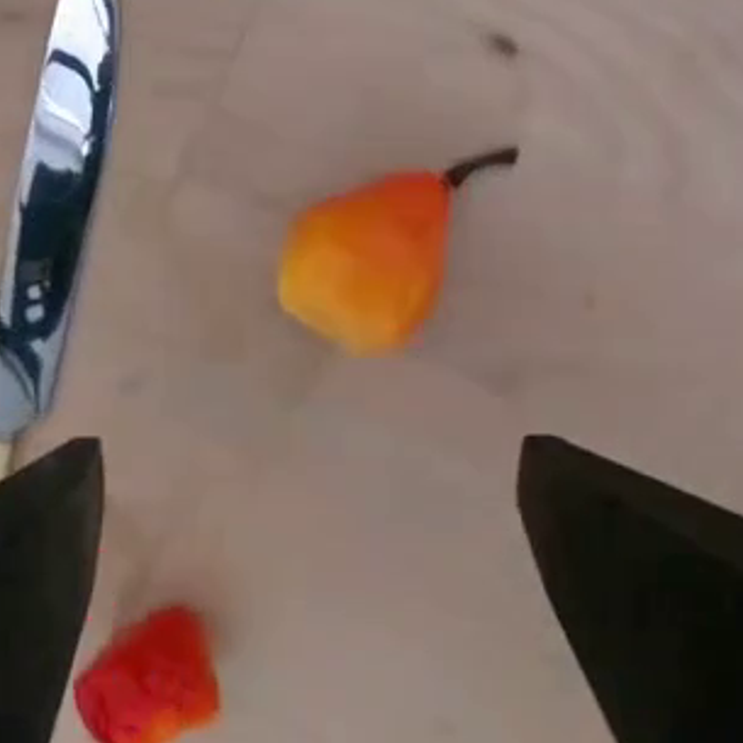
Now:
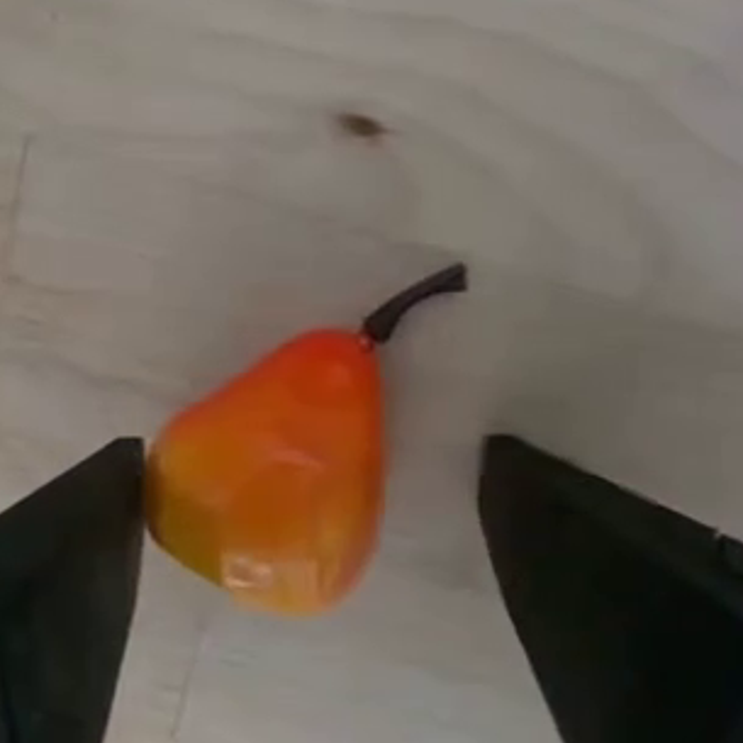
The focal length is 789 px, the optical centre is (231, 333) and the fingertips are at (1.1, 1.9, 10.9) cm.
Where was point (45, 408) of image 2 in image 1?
[214, 216]
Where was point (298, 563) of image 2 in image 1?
[377, 322]
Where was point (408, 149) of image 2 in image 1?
[532, 67]
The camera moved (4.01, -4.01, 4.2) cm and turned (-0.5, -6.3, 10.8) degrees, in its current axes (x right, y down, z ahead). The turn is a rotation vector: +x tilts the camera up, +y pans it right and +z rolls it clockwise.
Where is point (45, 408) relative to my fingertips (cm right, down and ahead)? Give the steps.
In image 1: (214, 216)
Lens distortion: small
With the camera's turn undone = (214, 216) rotated by (0.5, 6.3, -10.8) degrees = (278, 206)
Disparity in x = 278 - 45 = 233 px
Pixels from centre = 278 - 231 = 47 px
Depth = (focal length × move right - pixels from centre × move ahead) / disparity = (789 × 4.01 - 47 × 4.2) / 233 = (3163.89 - 197.4) / 233 = 2966.49 / 233 = 12.7 cm
Right of the camera = (x - centre x) × depth / focal length = (45 - 231) × 12.7 / 789 = -3.0 cm
Down from the camera = (y - centre y) × depth / focal length = (408 - 333) × 12.7 / 789 = 1.2 cm
Offset = (right, down, depth) - fingertips = (-3.0, 1.2, 12.7) - (1.1, 1.9, 10.9) = (-4.1, -0.7, 1.8) cm
Would closing now pinch that exact spot? no
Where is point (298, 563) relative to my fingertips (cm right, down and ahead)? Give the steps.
In image 1: (377, 322)
Lens distortion: small
With the camera's turn undone = (377, 322) rotated by (0.5, 6.3, -10.8) degrees = (463, 279)
Disparity in y = 279 - 563 = -284 px
Pixels from centre = 279 - 333 = -54 px
Depth = (focal length × move down - pixels from centre × move ahead) / disparity = (789 × (-4.01) - (-54) × 4.2) / (-284) = (-3163.89 - (-226.8)) / (-284) = -2937.09 / (-284) = 10.3 cm
Right of the camera = (x - centre x) × depth / focal length = (298 - 231) × 10.3 / 789 = 0.9 cm
Down from the camera = (y - centre y) × depth / focal length = (563 - 333) × 10.3 / 789 = 3.0 cm
Offset = (right, down, depth) - fingertips = (0.9, 3.0, 10.3) - (1.1, 1.9, 10.9) = (-0.2, 1.1, -0.6) cm
Would closing now pinch that exact spot? yes
